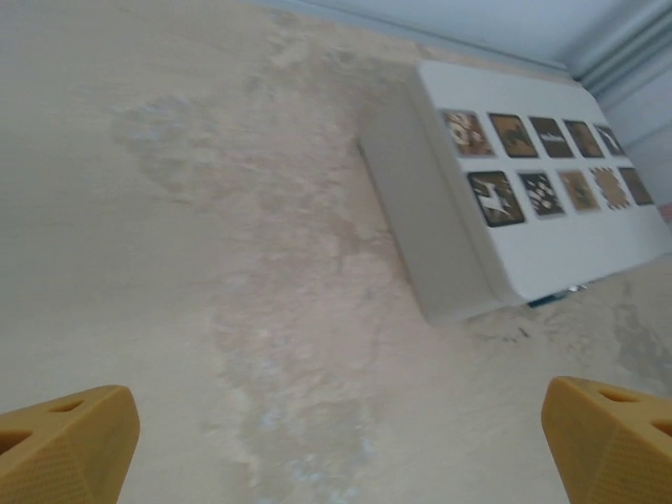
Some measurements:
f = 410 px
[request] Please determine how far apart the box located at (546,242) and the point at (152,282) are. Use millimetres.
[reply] Approx. 244 mm.
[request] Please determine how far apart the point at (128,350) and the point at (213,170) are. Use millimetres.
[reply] Approx. 124 mm.
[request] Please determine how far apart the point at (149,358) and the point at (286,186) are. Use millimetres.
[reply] Approx. 145 mm.
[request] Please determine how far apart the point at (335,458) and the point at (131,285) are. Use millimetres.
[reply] Approx. 150 mm.
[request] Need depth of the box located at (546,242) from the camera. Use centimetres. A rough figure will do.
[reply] Approx. 27 cm.
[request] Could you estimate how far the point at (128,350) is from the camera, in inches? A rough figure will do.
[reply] Approx. 8 in.
